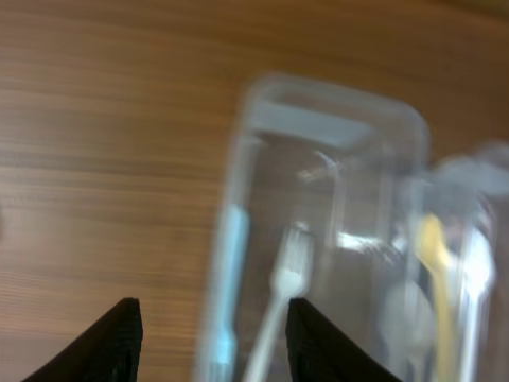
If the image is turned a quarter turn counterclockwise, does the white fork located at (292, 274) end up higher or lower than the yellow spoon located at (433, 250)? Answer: lower
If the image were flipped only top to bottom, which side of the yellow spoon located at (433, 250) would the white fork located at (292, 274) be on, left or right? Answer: left
